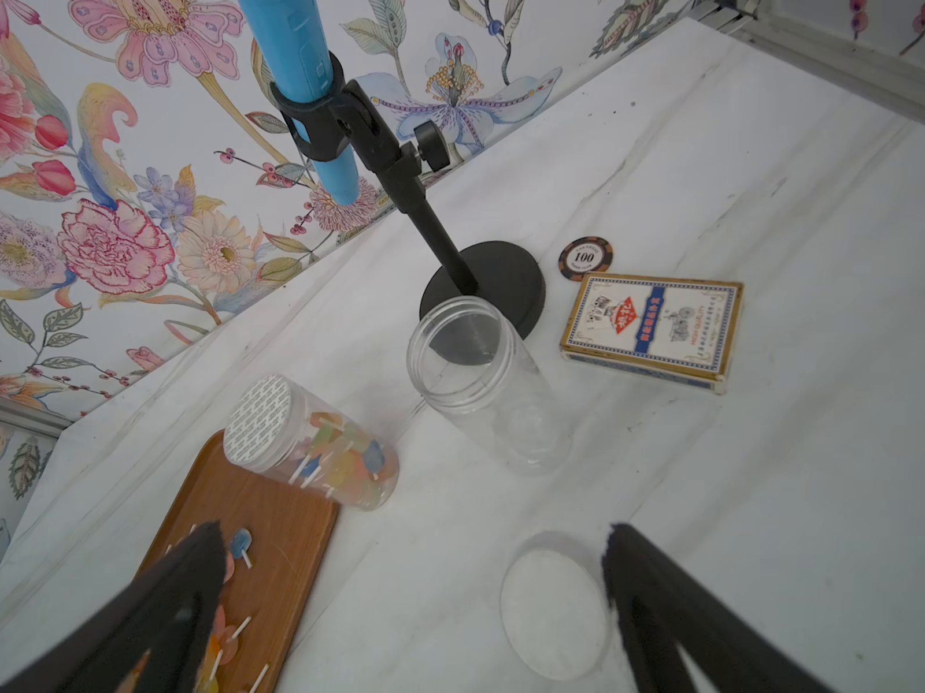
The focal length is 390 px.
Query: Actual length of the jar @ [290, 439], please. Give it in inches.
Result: Roughly 4.9 in at its longest.
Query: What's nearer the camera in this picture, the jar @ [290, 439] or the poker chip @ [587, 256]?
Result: That would be the jar.
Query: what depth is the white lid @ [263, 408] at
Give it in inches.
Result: Its depth is about 9.1 in.
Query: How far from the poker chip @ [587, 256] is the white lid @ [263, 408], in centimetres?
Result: Best guess: 25.6 cm.
